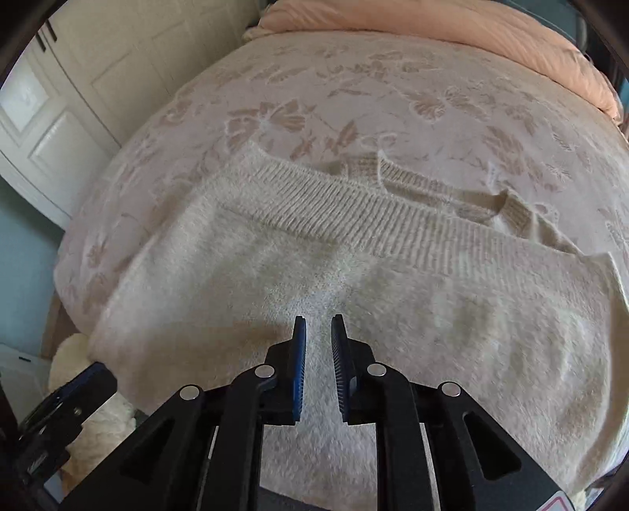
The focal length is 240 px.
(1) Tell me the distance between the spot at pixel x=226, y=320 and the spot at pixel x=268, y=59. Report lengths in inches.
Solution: around 24.6 inches
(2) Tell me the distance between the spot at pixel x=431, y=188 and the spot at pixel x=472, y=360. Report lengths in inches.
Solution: around 6.2 inches
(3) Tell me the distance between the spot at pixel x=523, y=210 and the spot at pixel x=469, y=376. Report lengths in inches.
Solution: around 6.4 inches
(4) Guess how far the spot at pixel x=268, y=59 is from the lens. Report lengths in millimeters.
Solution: around 442 millimeters
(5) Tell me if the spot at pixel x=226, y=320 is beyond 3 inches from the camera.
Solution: yes
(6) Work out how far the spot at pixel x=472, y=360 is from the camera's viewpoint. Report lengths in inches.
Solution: around 4.7 inches
